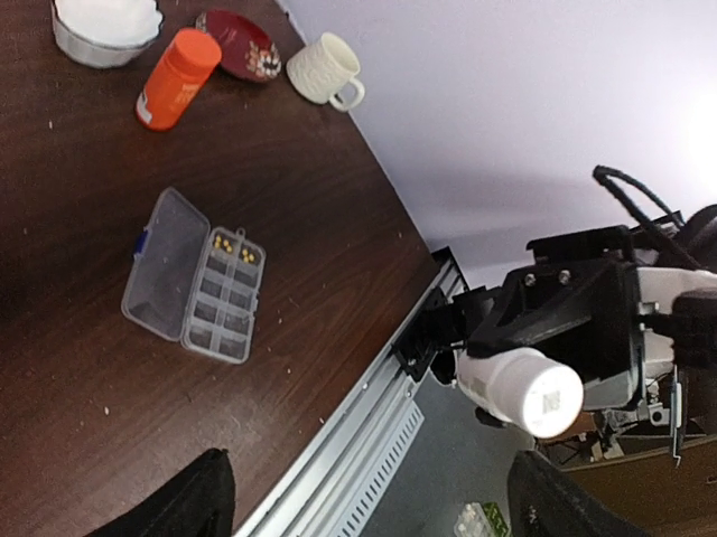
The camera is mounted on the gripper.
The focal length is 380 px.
1. Identify the one closer to the camera: the red plate seen at (241, 44) or the orange bottle seen at (177, 77).
the orange bottle
2. What is the Euclidean distance between the orange bottle seen at (177, 77) and the point at (199, 364)?
268 mm
3. Find the distance between the cells seen at (223, 298) and the camera.
337 mm
4. how about the point at (682, 254), is it farther than 260 mm from the camera
Return a boolean.
false
5. Next, the distance between the white cup seen at (325, 68) and the point at (352, 433).
524 mm
6. From where this photo was taken, how far away is the point at (261, 17)?
554 mm
7. The red plate seen at (241, 44) and the cells seen at (223, 298): distance?
411 mm
